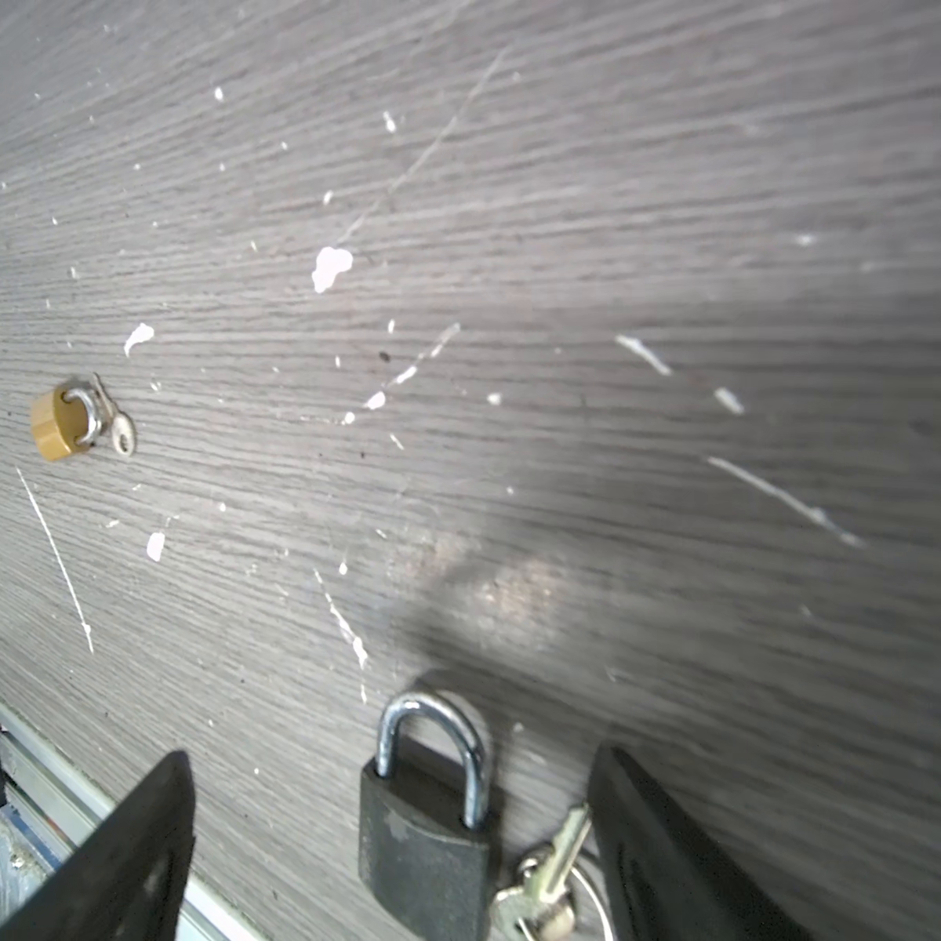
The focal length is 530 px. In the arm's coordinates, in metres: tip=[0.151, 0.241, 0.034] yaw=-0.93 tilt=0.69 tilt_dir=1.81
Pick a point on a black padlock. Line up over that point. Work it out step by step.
Black padlock: at (425, 847)
Going straight down, the gripper lands at: (451, 715)
Gap right in the image: about -0.001 m
Gap up in the image: about -0.024 m
Image right, in the arm's axes = (cos(yaw), sin(yaw)) = (cos(-0.93), sin(-0.93)) = (0.598, -0.802)
Image up, in the arm's axes = (-sin(yaw), cos(yaw)) = (0.802, 0.598)
Move = gap right * image right + gap up * image up = -0.001 * (0.598, -0.802) + (-0.024) * (0.802, 0.598) = (-0.020, -0.014) m
Target = tip + move = (0.151, 0.241) + (-0.020, -0.014) = (0.131, 0.227) m
Distance to move = sqrt((-0.020)^2 + (-0.014)^2) = 0.024 m
Lined up to begin with (within 0.02 m)? 0.024 >= 0.02, so no
